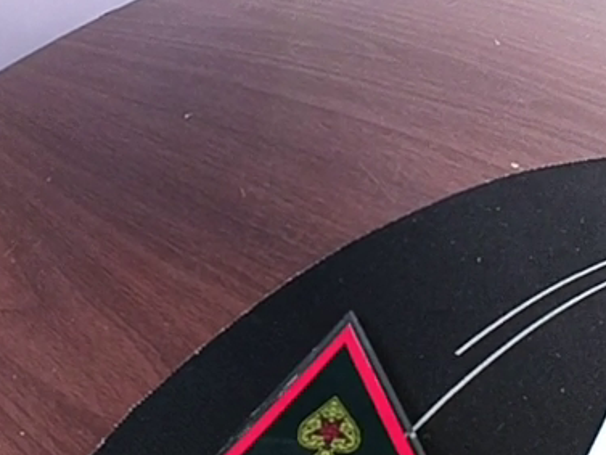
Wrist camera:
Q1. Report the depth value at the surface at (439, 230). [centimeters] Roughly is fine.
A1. About 16 cm.

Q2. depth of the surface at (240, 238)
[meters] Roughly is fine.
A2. About 0.16 m.

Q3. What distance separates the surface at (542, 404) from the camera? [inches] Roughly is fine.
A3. About 5 in.

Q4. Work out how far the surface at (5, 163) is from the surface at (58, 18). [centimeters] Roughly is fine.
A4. About 18 cm.

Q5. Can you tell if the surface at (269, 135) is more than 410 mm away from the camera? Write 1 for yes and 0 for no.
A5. 0

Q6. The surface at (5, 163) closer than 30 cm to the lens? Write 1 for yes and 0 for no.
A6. 1

